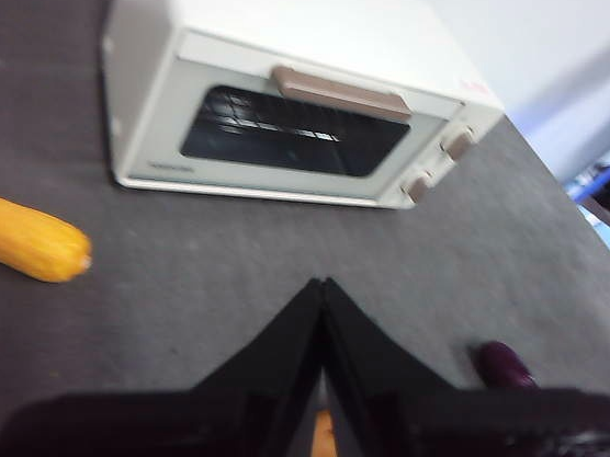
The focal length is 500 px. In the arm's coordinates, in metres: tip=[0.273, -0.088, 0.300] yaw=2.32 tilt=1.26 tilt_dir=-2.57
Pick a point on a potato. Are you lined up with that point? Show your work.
Potato: at (323, 436)
Spot straight below the gripper: below the image
Error right in the image ≈ 0.135 m
Error up in the image ≈ 0.095 m
Image right, in the arm's axes = (cos(yaw), sin(yaw)) = (cos(2.32), sin(2.32)) = (-0.681, 0.732)
Image up, in the arm's axes = (-sin(yaw), cos(yaw)) = (-0.732, -0.681)
Move = error right · image right + error up · image up = 0.135 · (-0.681, 0.732) + 0.095 · (-0.732, -0.681) = (-0.161, 0.034) m
Target = tip + move = (0.273, -0.088) + (-0.161, 0.034) = (0.112, -0.054) m
Distance to move = √((-0.161)² + 0.034²) = 0.165 m
Lined up (within 0.02 m)? 0.165 ≥ 0.02, so no
